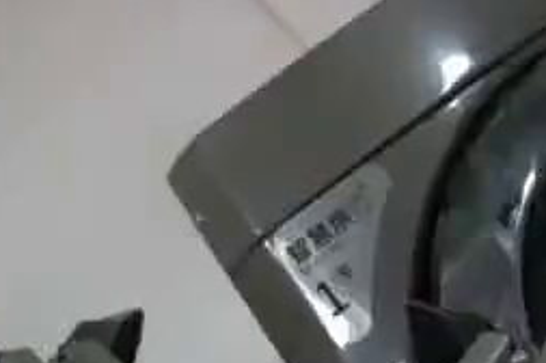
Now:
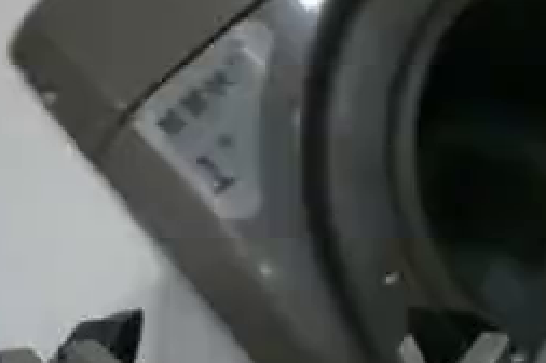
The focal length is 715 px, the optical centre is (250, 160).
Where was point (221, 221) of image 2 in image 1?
[334, 340]
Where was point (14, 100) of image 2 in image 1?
[171, 192]
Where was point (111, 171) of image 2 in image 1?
[245, 287]
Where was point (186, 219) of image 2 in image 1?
[305, 336]
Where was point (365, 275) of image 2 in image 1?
out of view
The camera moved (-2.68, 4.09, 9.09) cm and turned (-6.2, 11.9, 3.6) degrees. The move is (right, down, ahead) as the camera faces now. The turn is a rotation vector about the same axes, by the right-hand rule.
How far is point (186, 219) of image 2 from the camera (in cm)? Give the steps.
Match in image 1: (305, 336)
Lens distortion: small
Corrected for the turn = (305, 336) rotated by (6.2, -11.9, -3.6) degrees = (165, 257)
Parallax in y = 257 - 219 = 38 px
Pixels from centre = 257 - 160 = 97 px
Depth = (focal length · move down - pixels from centre · move ahead) / parallax = (715 · 4.09 - 97 · 9.09) / 38 = (2924.35 - 881.73) / 38 = 2042.62 / 38 = 53.8 cm
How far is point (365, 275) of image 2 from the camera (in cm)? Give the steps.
Match in image 1: out of view, so can't triangulate
Depth ≈ 50.6 cm
